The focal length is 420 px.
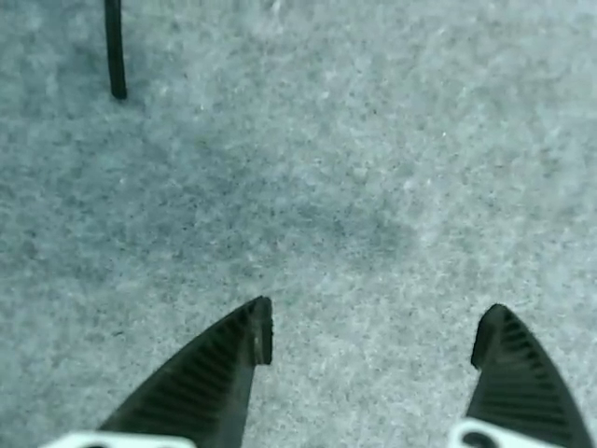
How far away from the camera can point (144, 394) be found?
0.275ft

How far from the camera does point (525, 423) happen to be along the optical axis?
0.257ft

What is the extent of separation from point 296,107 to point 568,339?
0.130m

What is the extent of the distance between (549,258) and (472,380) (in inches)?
2.08

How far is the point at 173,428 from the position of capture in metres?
0.079

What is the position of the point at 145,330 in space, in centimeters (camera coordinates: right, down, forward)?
(-5.7, 3.7, 14.7)

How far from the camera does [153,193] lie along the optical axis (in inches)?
5.62

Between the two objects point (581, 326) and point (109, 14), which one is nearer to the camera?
point (109, 14)

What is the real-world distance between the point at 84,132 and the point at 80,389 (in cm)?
8.9

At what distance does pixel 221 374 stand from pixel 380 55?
0.113 meters

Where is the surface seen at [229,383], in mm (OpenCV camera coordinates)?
(-17, 35, 93)

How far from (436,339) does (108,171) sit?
0.129 metres

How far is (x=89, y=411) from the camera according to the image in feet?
0.487

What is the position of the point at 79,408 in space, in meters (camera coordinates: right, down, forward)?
(-0.081, 0.065, 0.148)

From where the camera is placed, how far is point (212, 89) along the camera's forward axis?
142 mm

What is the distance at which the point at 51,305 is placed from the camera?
145 mm

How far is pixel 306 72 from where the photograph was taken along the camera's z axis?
143 mm

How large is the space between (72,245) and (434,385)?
0.137 metres

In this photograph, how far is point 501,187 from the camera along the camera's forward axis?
150mm
